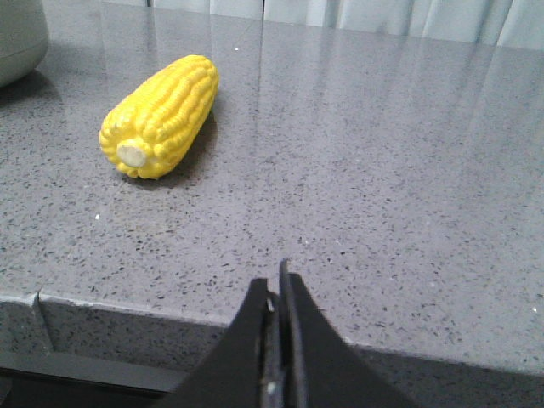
What's the camera depth reading for point (85, 331)? -> Around 18.5cm
How far is point (17, 150) from me, looking through this camera? -> Around 28.5cm
What distance separates point (394, 248) from the camera? -> Around 22.9cm
is point (275, 285) behind point (403, 27) depth-wise
Return a boolean. -> False
camera to point (365, 195) distance pls -> Around 27.2cm
